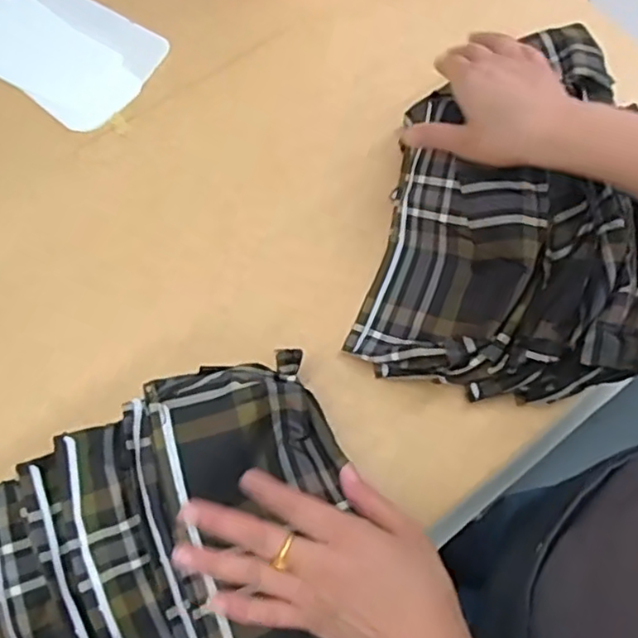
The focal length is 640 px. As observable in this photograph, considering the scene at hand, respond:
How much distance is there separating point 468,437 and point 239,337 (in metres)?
0.203

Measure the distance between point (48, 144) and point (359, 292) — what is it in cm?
32.7

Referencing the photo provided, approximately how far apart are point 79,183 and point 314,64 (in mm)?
254

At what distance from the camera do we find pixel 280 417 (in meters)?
0.465

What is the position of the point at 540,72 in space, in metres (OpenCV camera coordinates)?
(0.159, -0.177, 0.459)

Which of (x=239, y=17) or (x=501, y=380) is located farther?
(x=239, y=17)

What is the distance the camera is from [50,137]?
1.981ft

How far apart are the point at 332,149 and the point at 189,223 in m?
0.150

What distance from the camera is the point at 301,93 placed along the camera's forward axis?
0.613 m

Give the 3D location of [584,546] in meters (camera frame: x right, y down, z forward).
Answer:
(0.149, 0.128, 0.362)

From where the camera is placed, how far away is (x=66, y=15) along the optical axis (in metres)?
0.646

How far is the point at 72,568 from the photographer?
1.390 ft

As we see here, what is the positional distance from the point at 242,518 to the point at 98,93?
0.439 metres

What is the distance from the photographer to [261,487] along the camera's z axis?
40.7cm

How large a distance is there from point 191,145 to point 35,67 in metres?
0.186

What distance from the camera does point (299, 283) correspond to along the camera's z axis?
55.1 centimetres

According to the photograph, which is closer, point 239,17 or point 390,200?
point 390,200

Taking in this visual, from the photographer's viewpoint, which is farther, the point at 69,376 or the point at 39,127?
the point at 39,127

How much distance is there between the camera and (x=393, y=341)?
51.7cm

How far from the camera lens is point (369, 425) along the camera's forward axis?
51.3 cm

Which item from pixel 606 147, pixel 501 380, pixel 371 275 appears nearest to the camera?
pixel 606 147

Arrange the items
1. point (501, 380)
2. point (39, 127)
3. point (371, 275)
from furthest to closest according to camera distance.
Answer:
point (39, 127) → point (371, 275) → point (501, 380)

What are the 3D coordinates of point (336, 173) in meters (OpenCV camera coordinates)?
(0.016, -0.134, 0.589)
